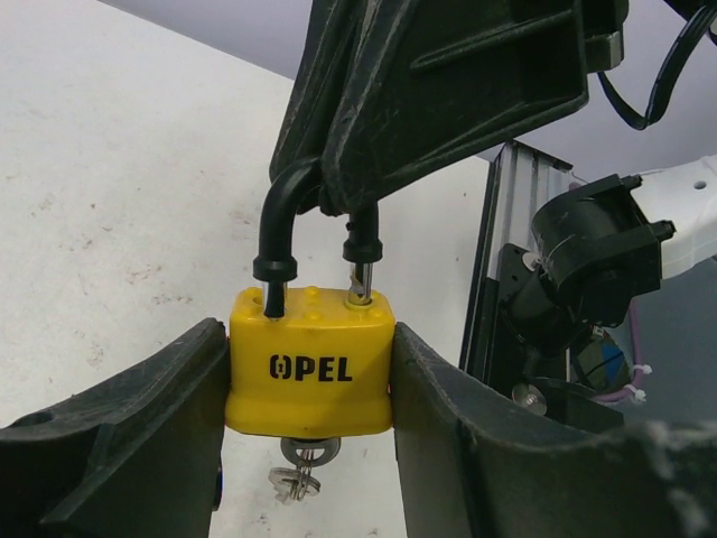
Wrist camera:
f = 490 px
Query: Given point [404, 268] and point [399, 389], return the one farther from the camera.
Result: point [404, 268]
Query: How far does point [621, 21] lie from the point of view of this shot?
Result: 13.7 centimetres
Query: dist point [139, 107] to point [671, 136]?
Result: 61.2 centimetres
Query: Is point [285, 377] in front of point [671, 136], as seen from the camera?
Result: yes
Query: which is nearer, point [139, 107] or point [366, 62]
Result: point [366, 62]
Query: Calculate the distance from point [285, 377] to point [404, 268].
Result: 34.4 centimetres
